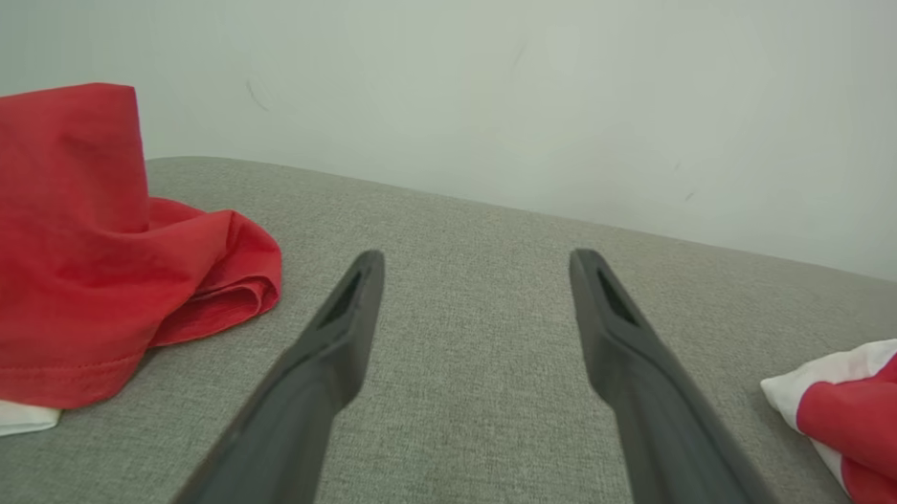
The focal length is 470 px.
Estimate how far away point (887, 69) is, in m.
0.52
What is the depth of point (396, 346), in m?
0.24
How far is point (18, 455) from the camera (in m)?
0.16
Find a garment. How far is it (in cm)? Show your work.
Location: (47, 273)
Edge pixels: (69, 88), (69, 407)
Apparent size = 407 - 88 = 319 px
Actual size ≈ 13.1 cm
Distance from the camera = focal length × actual size / apparent size = 470 × 13.1 / 319 = 19.3 cm
